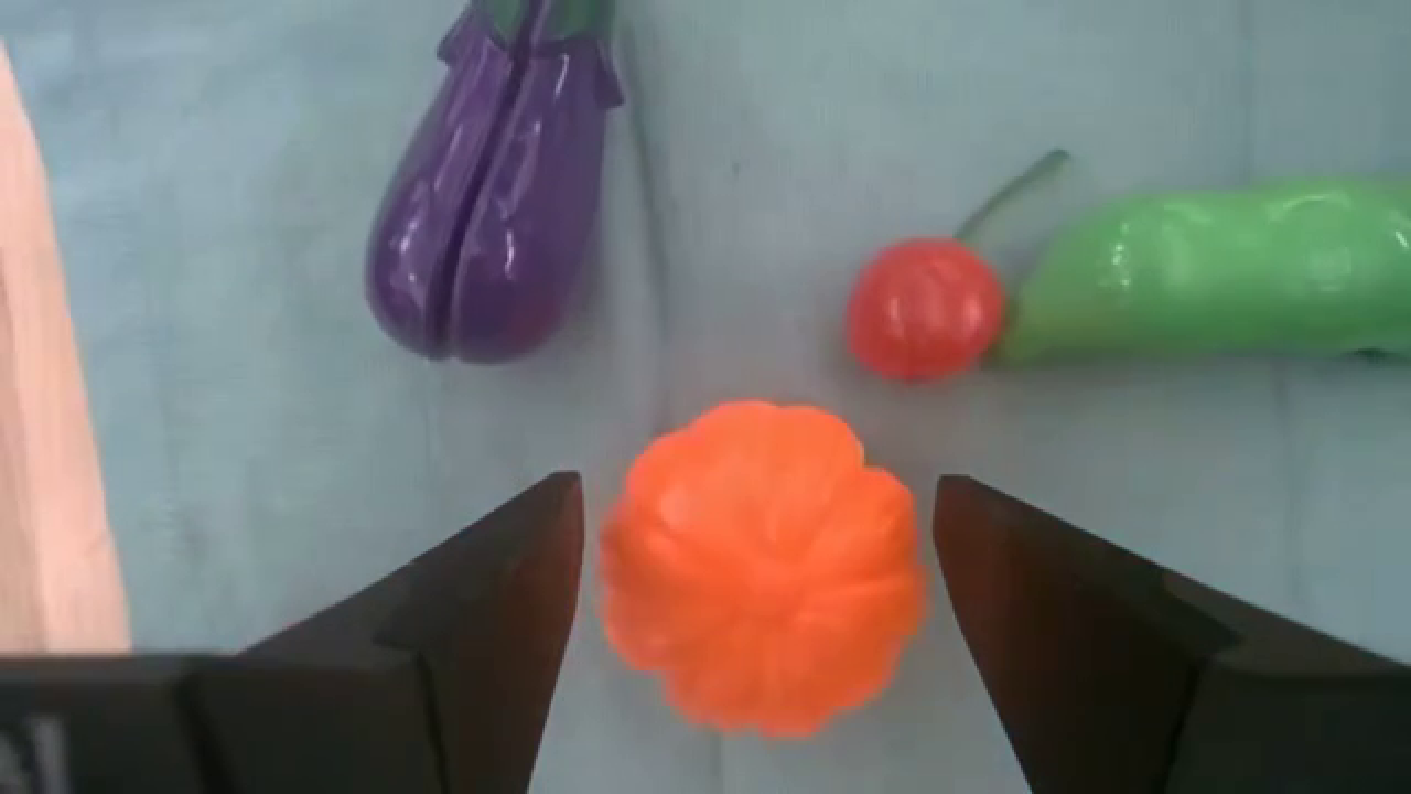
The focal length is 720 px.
Estimate the distance between the camera and the orange toy fruit at (x=759, y=561). No need to be exact. Write numbers in words.
=> ten centimetres
Looking at the picture, what's the actual width of the orange toy fruit at (x=759, y=561)? No need to be exact. Write numbers in words.
=> five centimetres
Length of the straight line joining the orange toy fruit at (x=759, y=561) and the light-blue cloth at (x=221, y=398)? No need to be exact. Write numbers in words.
=> eleven centimetres
Need depth of the purple eggplant at (x=490, y=188) from the camera. No need to be exact. Write numbers in words.
=> ten centimetres
i need the depth for the green pod at (x=1224, y=270)
No need to be exact. Write numbers in words.
=> ten centimetres
